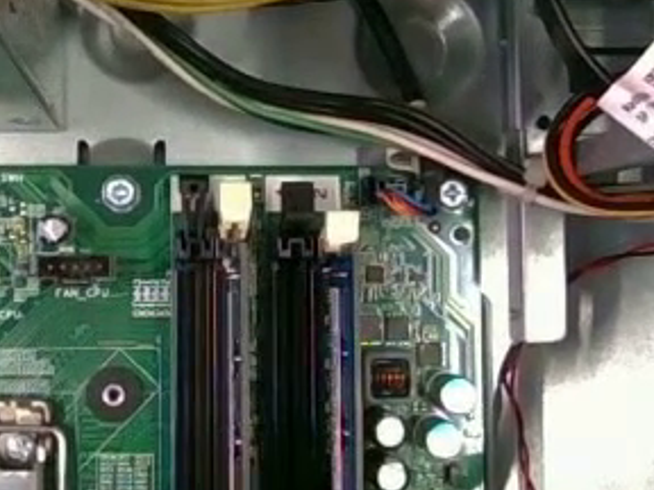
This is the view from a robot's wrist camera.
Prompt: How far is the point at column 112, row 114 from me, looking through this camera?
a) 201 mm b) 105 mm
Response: a

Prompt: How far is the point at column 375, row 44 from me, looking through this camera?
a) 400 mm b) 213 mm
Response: b

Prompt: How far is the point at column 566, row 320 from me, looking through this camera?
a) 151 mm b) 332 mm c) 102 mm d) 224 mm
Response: d

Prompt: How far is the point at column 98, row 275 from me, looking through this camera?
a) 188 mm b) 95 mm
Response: a

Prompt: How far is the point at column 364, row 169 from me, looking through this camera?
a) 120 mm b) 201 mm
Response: b

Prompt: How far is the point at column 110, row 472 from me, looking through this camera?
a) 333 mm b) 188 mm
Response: b

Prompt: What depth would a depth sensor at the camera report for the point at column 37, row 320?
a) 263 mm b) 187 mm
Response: b

